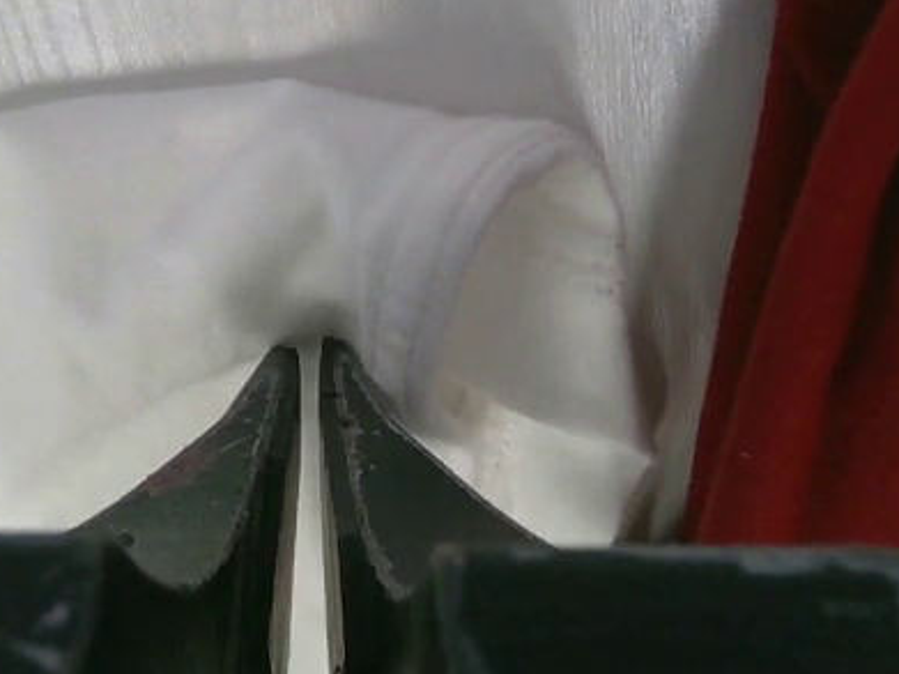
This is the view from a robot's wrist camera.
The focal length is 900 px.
How far must the fingertips go to be at the stitched hem near (x=426, y=238)? Tell me briefly.
Answer:
Something like 35 mm.
